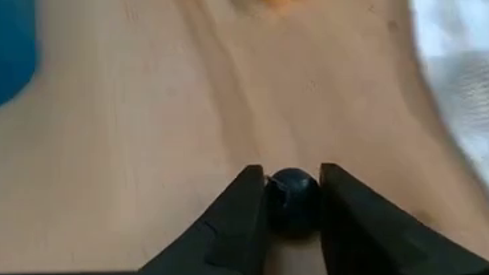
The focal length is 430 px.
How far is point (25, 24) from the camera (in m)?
0.151
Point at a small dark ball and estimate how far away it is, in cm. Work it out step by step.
Location: (290, 201)
Opposite edges: (292, 167), (295, 239)
Apparent span = sqrt((295 - 292)^2 + (239 - 167)^2) = 72 px
Real span: about 1.8 cm
Distance from the camera = focal length * real span / apparent span = 430 * 1.8 / 72 = 10.8 cm
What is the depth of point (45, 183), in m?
0.128
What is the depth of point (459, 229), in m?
0.103
